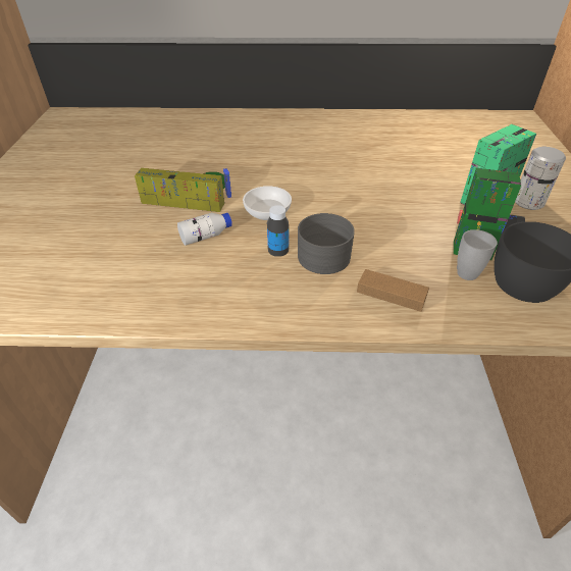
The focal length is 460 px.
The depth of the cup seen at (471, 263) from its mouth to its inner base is 7.7 cm.
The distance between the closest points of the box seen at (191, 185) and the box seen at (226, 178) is 2.3 cm.
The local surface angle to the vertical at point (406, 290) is 90°.
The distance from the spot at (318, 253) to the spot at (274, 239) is 9.7 cm.
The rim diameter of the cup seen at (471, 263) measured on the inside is 5.4 cm.
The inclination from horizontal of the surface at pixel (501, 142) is 1°.
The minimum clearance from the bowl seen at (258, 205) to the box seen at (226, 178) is 5.1 cm.
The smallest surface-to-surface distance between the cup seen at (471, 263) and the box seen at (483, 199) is 2.2 cm.
